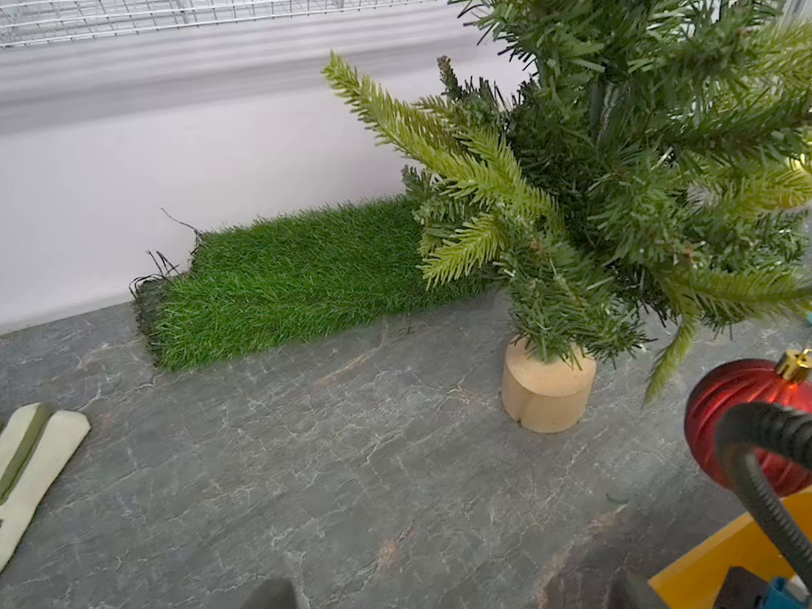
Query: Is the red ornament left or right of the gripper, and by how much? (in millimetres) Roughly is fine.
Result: 138 millimetres right, more or less.
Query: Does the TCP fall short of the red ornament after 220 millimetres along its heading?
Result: no
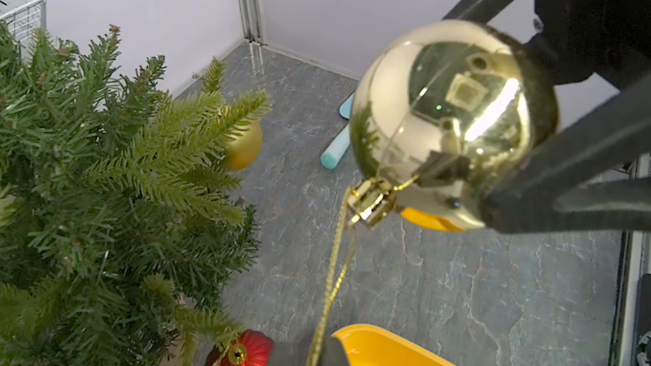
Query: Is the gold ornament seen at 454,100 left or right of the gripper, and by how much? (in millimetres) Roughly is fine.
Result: 40 millimetres right, more or less.
